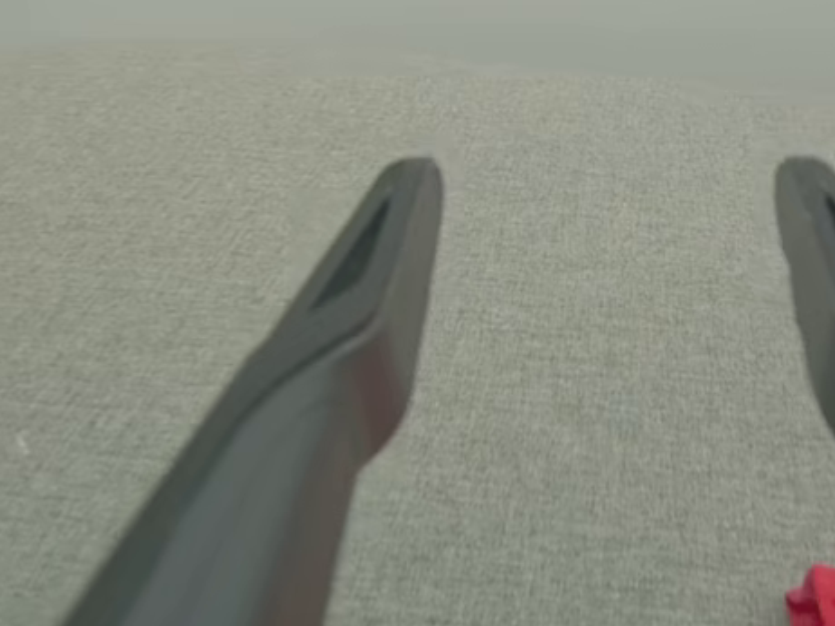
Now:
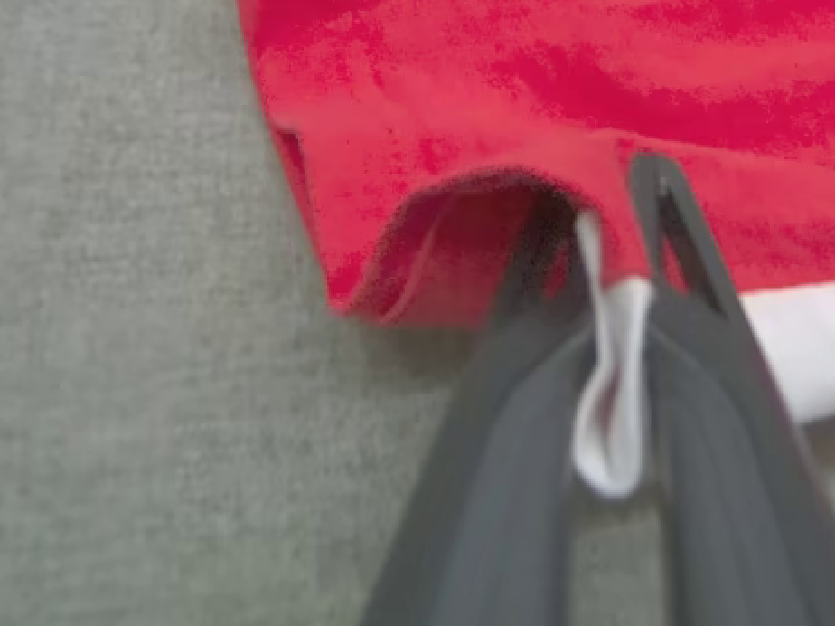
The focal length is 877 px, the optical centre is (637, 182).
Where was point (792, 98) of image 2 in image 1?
out of view
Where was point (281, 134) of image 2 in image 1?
out of view
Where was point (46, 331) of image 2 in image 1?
out of view
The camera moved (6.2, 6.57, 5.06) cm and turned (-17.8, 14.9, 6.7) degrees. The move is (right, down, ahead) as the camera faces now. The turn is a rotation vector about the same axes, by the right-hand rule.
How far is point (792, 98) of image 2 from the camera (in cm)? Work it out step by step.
Same point in image 1: out of view, so can't triangulate
Estimated depth ≈ 14.8 cm
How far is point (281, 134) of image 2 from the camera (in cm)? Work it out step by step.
Same point in image 1: out of view, so can't triangulate
Estimated depth ≈ 13.4 cm
